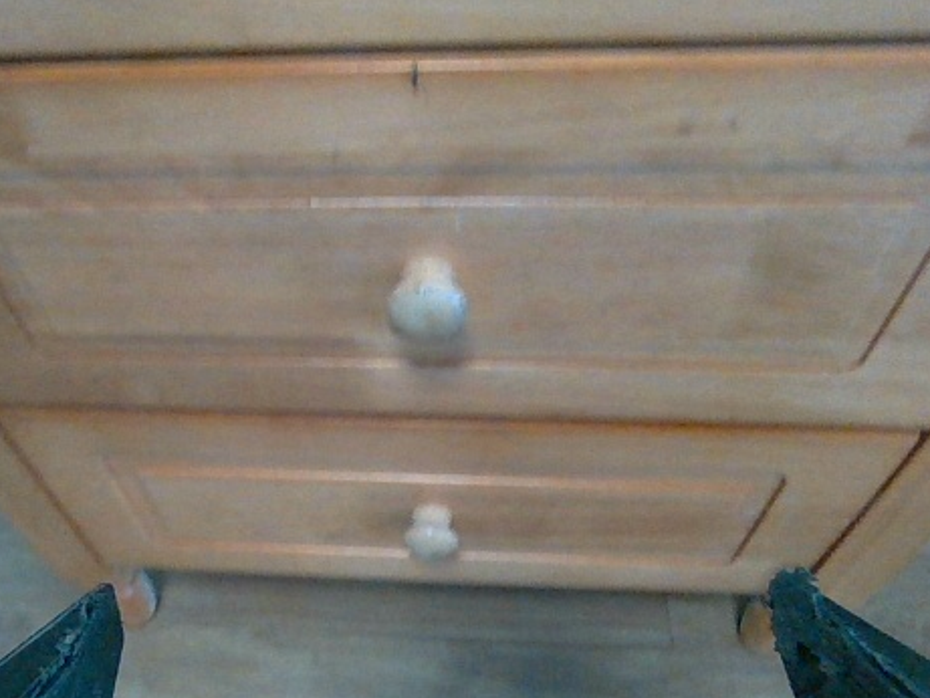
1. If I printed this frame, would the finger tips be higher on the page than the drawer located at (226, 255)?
No.
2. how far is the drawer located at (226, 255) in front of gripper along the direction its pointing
165 millimetres more.
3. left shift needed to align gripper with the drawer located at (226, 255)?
Yes.
